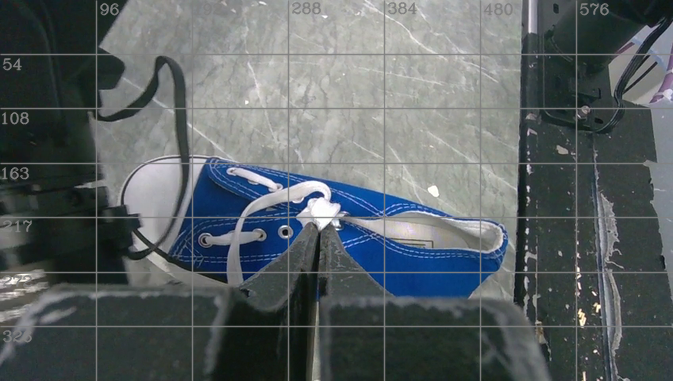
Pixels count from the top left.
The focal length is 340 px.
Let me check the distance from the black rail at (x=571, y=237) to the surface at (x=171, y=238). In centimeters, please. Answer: 30.6
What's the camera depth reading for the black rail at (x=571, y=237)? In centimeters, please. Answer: 28.1
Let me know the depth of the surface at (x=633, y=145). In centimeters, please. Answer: 32.0
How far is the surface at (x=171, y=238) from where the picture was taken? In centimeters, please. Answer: 21.8
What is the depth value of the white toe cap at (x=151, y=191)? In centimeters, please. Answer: 22.4
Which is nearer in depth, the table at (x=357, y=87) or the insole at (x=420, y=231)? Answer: insole
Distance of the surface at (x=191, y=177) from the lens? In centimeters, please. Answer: 22.8
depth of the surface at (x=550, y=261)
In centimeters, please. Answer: 27.1
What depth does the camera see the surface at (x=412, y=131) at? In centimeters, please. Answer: 31.0
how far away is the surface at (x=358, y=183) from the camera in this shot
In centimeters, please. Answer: 28.5
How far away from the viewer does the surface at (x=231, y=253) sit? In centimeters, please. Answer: 21.2
